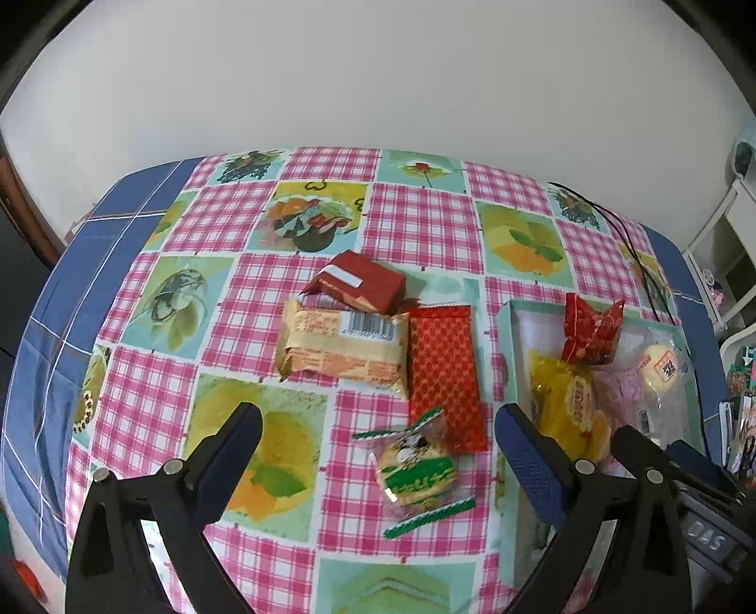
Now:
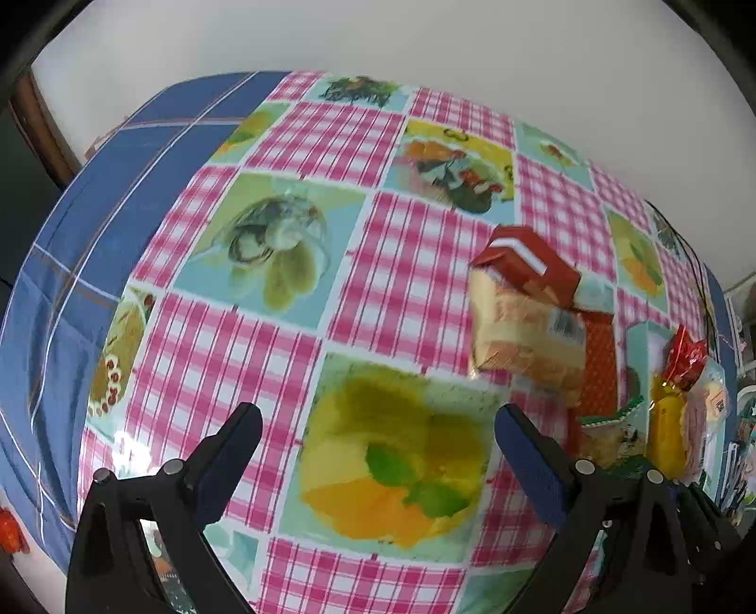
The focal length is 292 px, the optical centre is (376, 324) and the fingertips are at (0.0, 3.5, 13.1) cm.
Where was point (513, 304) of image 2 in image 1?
[302, 318]
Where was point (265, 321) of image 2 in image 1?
[168, 358]
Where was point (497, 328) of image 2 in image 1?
[291, 338]
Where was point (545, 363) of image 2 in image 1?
[340, 362]
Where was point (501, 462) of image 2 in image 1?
[333, 453]
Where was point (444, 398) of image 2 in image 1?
[276, 399]
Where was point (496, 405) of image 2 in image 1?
[323, 404]
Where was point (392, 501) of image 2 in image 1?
[243, 480]
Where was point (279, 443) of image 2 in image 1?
[175, 436]
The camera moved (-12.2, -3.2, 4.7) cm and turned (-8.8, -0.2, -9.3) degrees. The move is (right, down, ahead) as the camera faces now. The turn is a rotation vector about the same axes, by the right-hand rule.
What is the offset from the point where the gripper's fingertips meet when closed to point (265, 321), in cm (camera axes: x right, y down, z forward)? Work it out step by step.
In image 1: (168, 358)
Lens distortion: too large to triangulate
Estimated depth ≈ 16.9 cm
Right of the camera ≈ -6.8 cm
Down from the camera ≈ -0.2 cm
Offset = (right, down, depth) - fingertips = (-6.8, -0.2, 16.9) - (0.0, 3.5, 13.1) = (-6.8, -3.7, 3.8) cm
Is that point where the fingertips would close? no
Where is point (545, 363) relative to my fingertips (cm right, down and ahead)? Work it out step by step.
In image 1: (340, 362)
Lens distortion: too large to triangulate
Estimated depth ≈ 14.6 cm
Right of the camera ≈ 9.7 cm
Down from the camera ≈ 2.2 cm
Offset = (right, down, depth) - fingertips = (9.7, 2.2, 14.6) - (0.0, 3.5, 13.1) = (9.7, -1.3, 1.5) cm
Is that point where the fingertips would close? no
